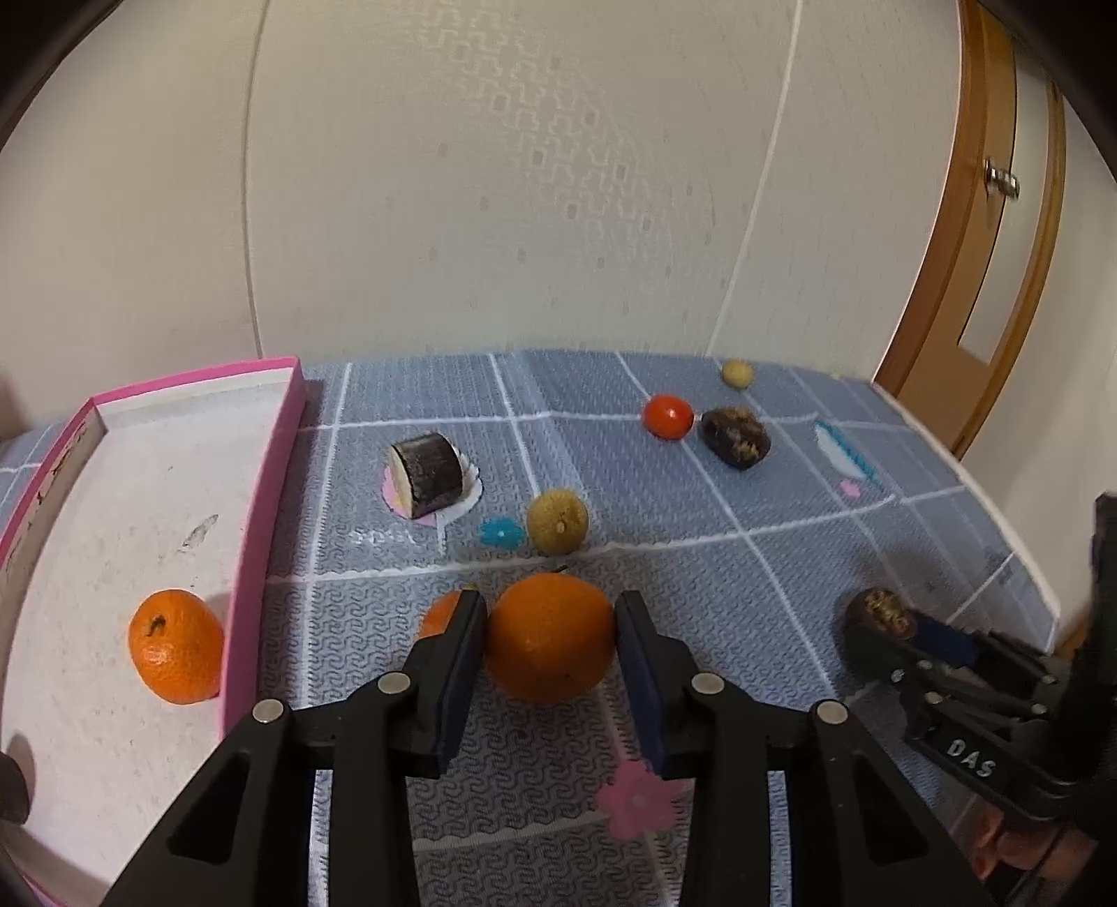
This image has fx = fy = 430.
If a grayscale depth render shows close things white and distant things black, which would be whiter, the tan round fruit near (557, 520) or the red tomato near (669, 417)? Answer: The tan round fruit.
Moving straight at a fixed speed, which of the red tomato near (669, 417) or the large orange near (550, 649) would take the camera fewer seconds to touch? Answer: The large orange.
